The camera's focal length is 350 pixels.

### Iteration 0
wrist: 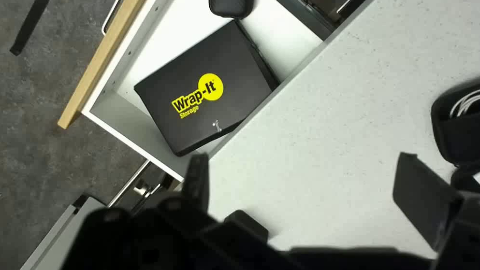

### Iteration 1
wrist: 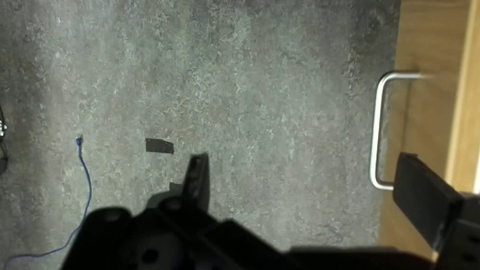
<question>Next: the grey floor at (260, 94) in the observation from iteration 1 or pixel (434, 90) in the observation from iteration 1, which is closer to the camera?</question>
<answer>The grey floor at (260, 94) in the observation from iteration 1 and pixel (434, 90) in the observation from iteration 1 differ in depth, and the closer of them is pixel (434, 90) in the observation from iteration 1.</answer>
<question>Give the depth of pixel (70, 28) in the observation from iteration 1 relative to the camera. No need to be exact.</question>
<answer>Pixel (70, 28) in the observation from iteration 1 is at a depth of 1117 mm.</answer>
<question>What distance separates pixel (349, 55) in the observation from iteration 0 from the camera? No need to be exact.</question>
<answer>Pixel (349, 55) in the observation from iteration 0 has a depth from the camera of 497 mm.</answer>
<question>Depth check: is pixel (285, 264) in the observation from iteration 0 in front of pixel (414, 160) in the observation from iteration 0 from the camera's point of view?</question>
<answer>Yep.</answer>
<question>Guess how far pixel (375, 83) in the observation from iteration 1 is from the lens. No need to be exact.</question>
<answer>The camera is separated from pixel (375, 83) in the observation from iteration 1 by 1014 mm.</answer>
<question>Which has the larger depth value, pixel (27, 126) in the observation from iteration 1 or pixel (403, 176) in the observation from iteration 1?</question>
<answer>For pixel (27, 126) in the observation from iteration 1 versus pixel (403, 176) in the observation from iteration 1, the deeper object is pixel (27, 126) in the observation from iteration 1.</answer>
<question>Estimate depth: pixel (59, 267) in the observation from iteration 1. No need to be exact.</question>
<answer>The picture puts pixel (59, 267) in the observation from iteration 1 at a depth of 1438 mm.</answer>
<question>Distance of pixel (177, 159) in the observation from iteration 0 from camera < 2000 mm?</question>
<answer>Yep.</answer>
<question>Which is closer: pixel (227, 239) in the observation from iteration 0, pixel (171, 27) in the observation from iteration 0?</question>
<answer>Of pixel (227, 239) in the observation from iteration 0 and pixel (171, 27) in the observation from iteration 0, nearest the camera position is pixel (227, 239) in the observation from iteration 0.</answer>
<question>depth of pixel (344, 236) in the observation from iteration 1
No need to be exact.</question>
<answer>The range from the camera to pixel (344, 236) in the observation from iteration 1 is 1170 mm.</answer>
